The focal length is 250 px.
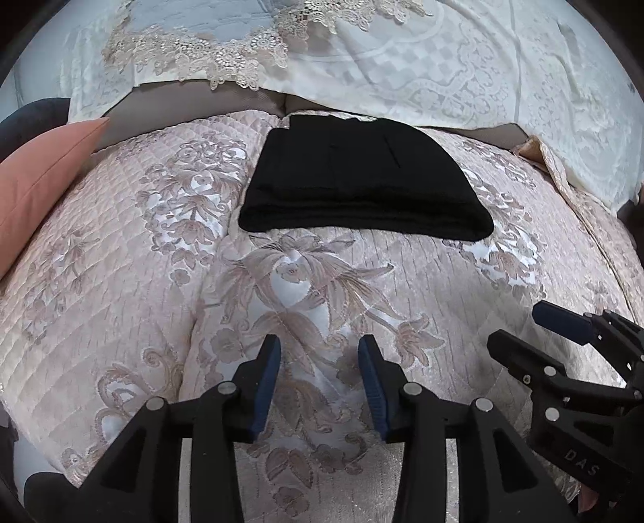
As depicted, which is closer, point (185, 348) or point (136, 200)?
point (185, 348)

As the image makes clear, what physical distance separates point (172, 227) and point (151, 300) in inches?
3.10

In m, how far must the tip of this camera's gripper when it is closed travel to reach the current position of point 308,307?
0.022

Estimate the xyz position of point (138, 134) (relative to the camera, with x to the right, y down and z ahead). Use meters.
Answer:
(-0.407, -0.321, 0.380)

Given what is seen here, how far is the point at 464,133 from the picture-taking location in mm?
363

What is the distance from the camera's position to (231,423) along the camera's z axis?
0.211 ft

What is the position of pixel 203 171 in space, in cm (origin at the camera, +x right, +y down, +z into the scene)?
(-13.9, -12.8, 26.1)

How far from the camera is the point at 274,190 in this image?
18.3 cm

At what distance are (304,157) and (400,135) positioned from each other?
4.90 inches

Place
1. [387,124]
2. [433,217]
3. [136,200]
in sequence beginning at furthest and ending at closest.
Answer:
[387,124]
[136,200]
[433,217]

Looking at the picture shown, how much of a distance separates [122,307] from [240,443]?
132 millimetres

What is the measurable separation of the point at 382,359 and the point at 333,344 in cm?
3.9

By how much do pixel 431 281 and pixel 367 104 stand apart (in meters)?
0.366

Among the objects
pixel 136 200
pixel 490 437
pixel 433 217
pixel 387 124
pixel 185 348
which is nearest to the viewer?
pixel 490 437

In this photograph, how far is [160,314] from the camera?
0.151 m

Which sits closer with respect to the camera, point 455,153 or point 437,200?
point 437,200

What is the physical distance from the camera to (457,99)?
0.315 m

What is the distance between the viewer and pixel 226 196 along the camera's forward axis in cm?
24.2

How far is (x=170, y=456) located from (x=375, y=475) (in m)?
0.089

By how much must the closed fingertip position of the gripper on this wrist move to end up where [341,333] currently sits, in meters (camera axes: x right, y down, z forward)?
(0.013, -0.003, 0.003)

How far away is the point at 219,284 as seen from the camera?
0.545ft

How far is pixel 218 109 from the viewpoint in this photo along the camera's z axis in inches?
14.68

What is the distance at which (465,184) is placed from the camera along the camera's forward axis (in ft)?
0.611

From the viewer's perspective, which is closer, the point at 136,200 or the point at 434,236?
the point at 434,236

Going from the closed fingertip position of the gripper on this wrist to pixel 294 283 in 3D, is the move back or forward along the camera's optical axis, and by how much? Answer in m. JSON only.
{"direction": "forward", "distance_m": 0.027}

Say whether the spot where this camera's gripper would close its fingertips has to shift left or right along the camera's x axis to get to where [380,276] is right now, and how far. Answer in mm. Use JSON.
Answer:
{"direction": "right", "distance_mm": 41}

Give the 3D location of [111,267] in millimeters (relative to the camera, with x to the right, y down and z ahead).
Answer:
(-182, -7, 163)
